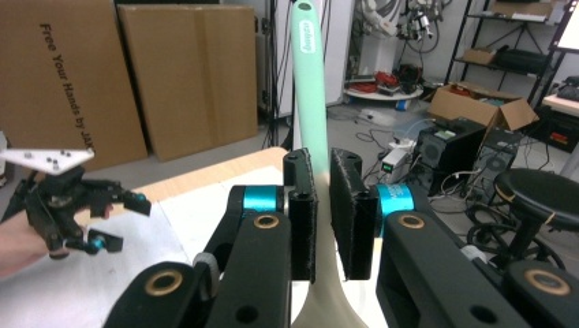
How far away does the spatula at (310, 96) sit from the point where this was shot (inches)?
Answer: 4.7 inches
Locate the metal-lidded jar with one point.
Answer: Not in view
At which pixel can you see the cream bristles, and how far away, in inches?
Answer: Not visible
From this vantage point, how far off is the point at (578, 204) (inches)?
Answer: 35.5 inches
